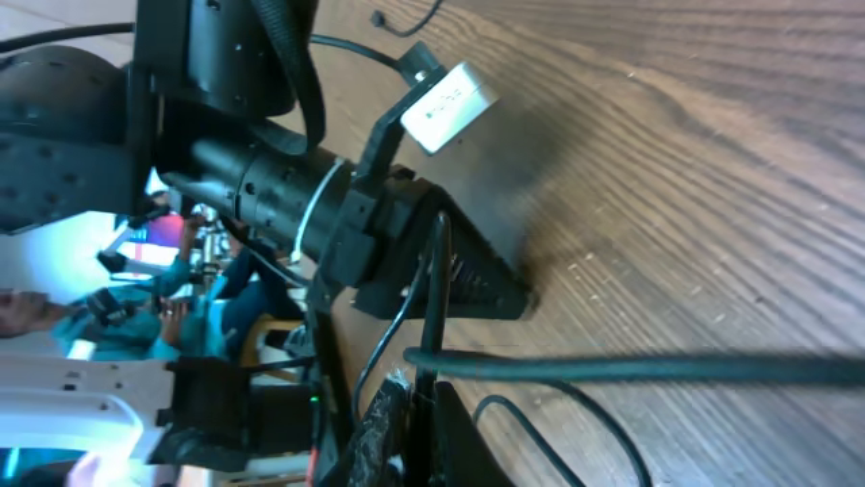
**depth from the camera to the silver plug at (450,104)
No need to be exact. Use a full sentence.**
The picture puts the silver plug at (450,104) at a depth of 196 mm.

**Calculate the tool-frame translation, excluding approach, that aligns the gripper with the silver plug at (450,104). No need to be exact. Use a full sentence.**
Relative to where the gripper currently aims, the silver plug at (450,104) lies 9 mm right and 45 mm up.

